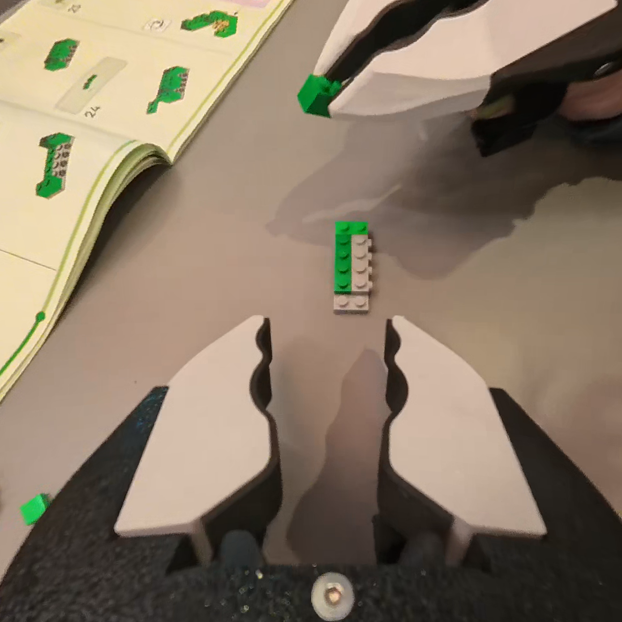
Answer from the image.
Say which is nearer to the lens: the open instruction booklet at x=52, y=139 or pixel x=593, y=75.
pixel x=593, y=75
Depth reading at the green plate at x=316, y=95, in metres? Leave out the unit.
0.141
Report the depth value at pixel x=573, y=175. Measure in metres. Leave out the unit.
0.201
